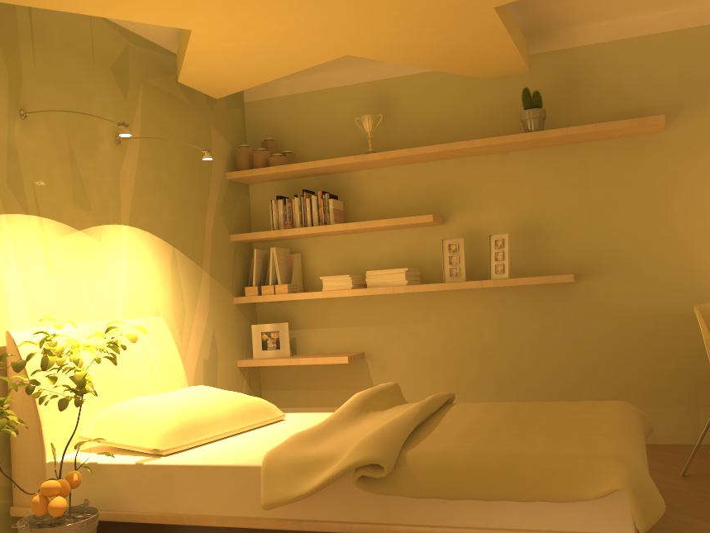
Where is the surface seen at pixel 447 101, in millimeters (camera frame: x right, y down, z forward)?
(571, -1020, 4519)

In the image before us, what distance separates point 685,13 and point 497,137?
4.07 feet

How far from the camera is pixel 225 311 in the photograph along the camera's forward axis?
4.55 m

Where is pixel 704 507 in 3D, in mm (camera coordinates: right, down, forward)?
(1397, 964, 2919)

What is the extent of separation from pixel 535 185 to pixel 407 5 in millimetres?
1608

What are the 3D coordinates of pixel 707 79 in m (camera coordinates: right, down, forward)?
(1.94, -1.03, 4.02)

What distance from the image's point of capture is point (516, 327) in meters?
4.35

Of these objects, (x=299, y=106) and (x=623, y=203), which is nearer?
(x=623, y=203)

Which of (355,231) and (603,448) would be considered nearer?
(603,448)

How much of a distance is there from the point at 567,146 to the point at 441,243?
0.92 m

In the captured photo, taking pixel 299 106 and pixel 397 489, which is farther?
pixel 299 106

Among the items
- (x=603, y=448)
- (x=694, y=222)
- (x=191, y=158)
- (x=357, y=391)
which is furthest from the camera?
(x=357, y=391)

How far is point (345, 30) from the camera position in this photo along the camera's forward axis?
3360mm

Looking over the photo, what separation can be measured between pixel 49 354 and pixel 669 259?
321 cm

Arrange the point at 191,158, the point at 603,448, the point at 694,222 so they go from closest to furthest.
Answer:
the point at 603,448 < the point at 694,222 < the point at 191,158

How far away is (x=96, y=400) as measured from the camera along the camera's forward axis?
3.13 m

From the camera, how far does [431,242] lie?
4.54 metres

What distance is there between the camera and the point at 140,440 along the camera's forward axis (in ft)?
9.16

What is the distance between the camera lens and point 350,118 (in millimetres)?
4732

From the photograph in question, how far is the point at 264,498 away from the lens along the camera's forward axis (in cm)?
238

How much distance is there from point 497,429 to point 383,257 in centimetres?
214

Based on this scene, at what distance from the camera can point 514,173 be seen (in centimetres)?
437

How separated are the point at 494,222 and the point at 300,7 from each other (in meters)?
1.90
